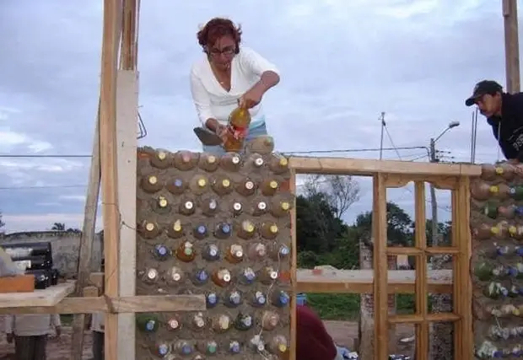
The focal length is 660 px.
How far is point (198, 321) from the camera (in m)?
4.508
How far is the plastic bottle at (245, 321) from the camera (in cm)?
459.0
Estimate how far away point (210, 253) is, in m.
4.531
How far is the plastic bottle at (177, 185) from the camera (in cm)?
452.0
